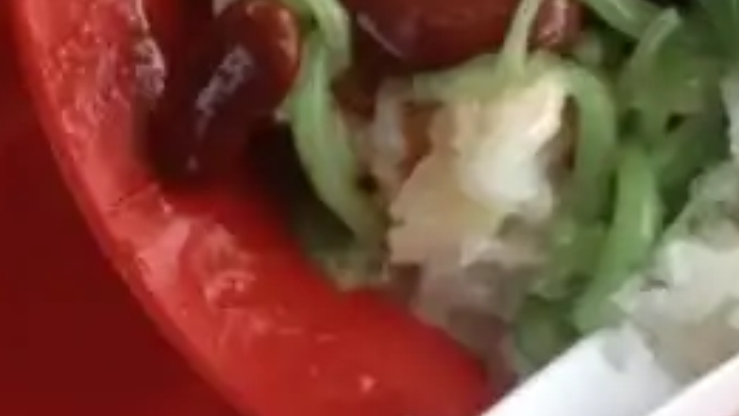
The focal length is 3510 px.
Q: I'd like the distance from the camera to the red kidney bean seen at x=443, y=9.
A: 29.0 centimeters.
